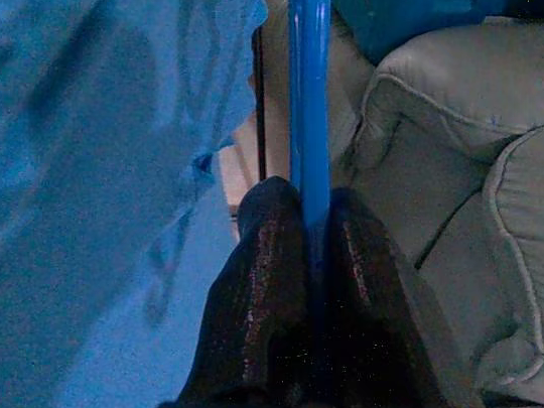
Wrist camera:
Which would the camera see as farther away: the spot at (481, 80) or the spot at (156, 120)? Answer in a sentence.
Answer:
Of the spot at (481, 80) and the spot at (156, 120), the one farther from the camera is the spot at (481, 80).
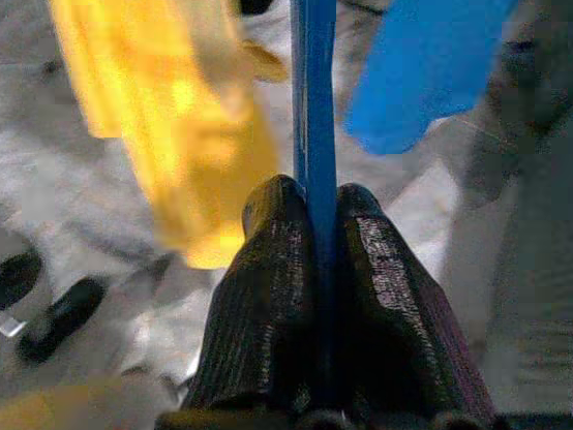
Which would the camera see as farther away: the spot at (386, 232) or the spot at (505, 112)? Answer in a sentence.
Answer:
Of the spot at (386, 232) and the spot at (505, 112), the one farther from the camera is the spot at (505, 112).
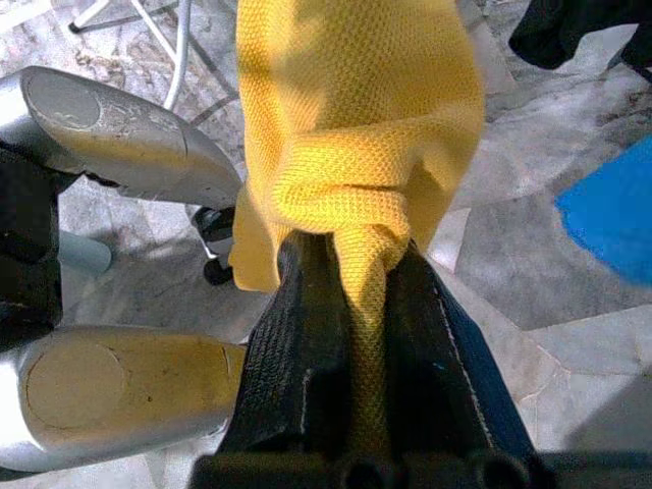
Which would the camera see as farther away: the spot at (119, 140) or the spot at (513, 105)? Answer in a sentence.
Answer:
Of the spot at (119, 140) and the spot at (513, 105), the one farther from the camera is the spot at (513, 105).
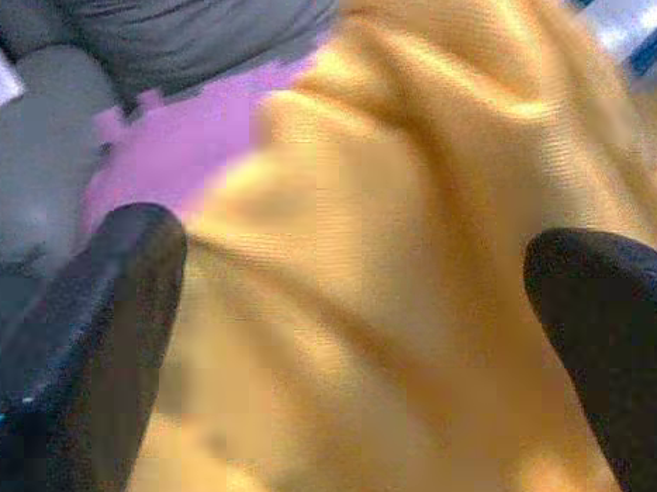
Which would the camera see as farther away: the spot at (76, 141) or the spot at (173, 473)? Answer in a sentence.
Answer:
Of the spot at (76, 141) and the spot at (173, 473), the one farther from the camera is the spot at (76, 141).
